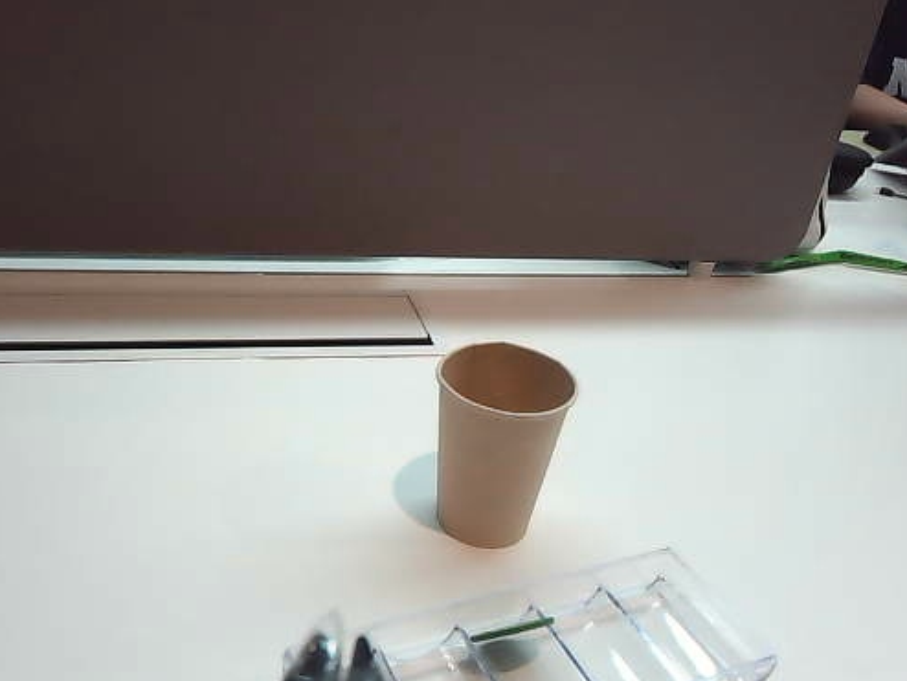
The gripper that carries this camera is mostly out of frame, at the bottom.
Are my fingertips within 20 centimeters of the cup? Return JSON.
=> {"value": false}
